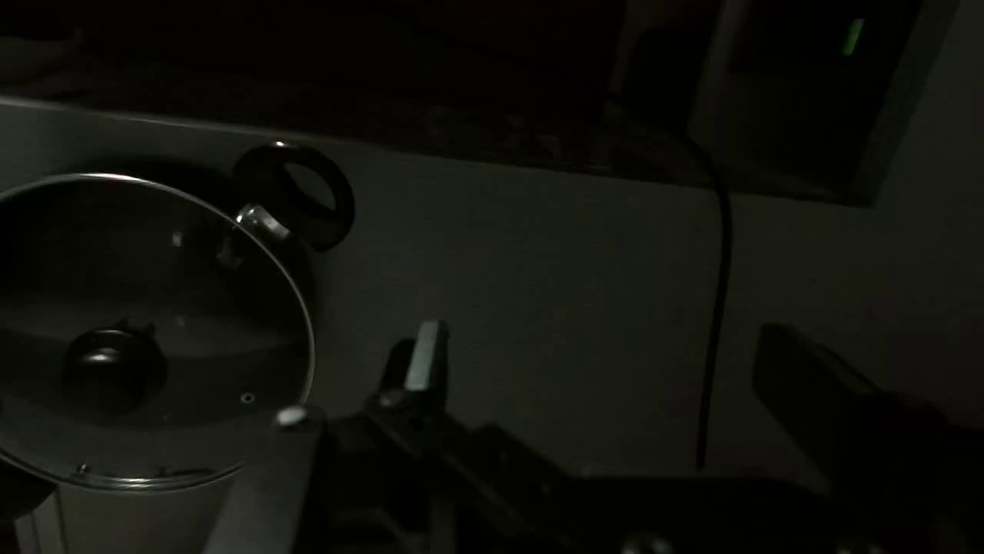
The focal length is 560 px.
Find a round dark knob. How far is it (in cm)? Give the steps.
Pixel: (114, 374)
Edge pixels: (114, 327), (114, 415)
Apparent size = 415 − 327 = 88 px
True size ≈ 5.5 cm
Depth = focal length × true size / apparent size = 560 × 5.5 / 88 = 35.0 cm
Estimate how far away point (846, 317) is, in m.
0.623
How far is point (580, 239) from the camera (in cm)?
53.5
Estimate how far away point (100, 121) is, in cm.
42.5
